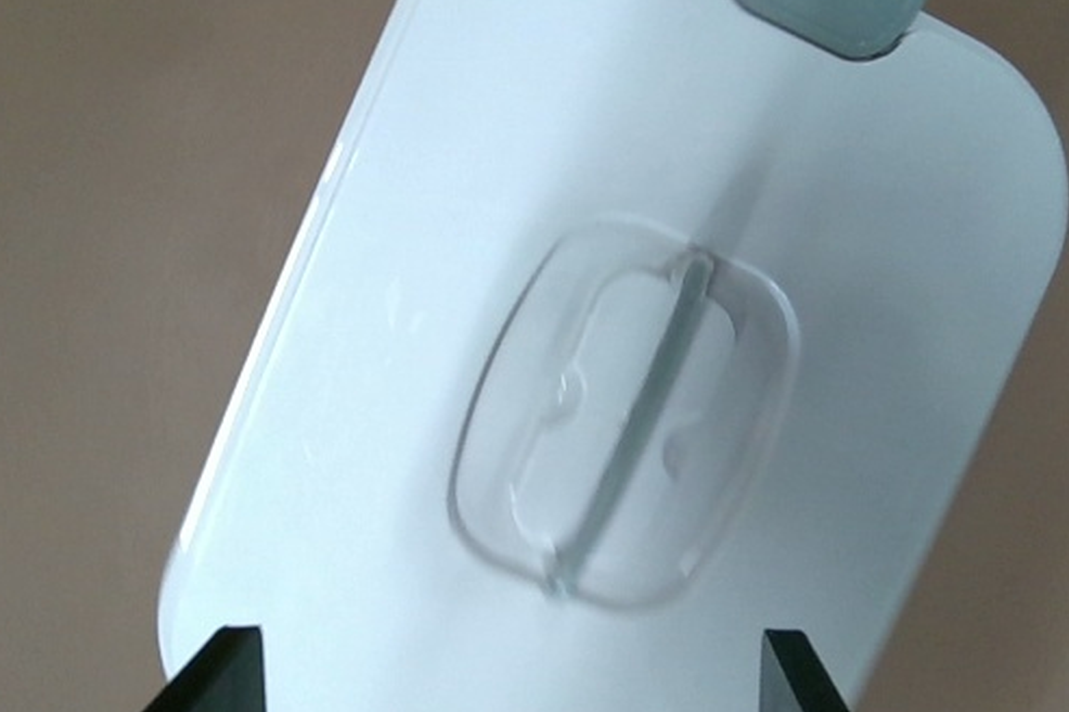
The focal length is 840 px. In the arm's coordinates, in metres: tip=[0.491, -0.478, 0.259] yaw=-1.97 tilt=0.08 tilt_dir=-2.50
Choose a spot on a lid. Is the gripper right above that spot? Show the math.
Lid: at (660, 289)
Where the gripper would land: (514, 478)
Error right in the image ≈ 0.048 m
Error up in the image ≈ 0.061 m
Image right, in the arm's axes = (cos(yaw), sin(yaw)) = (cos(-1.97), sin(-1.97)) = (-0.389, -0.921)
Image up, in the arm's axes = (-sin(yaw), cos(yaw)) = (0.921, -0.389)
Move = error right · image right + error up · image up = 0.048 · (-0.389, -0.921) + 0.061 · (0.921, -0.389) = (0.038, -0.068) m
Target = tip + move = (0.491, -0.478) + (0.038, -0.068) = (0.529, -0.546) m
Distance to move = √(0.038² + (-0.068)²) = 0.078 m
Lined up (within 0.02 m)? 0.078 ≥ 0.02, so no
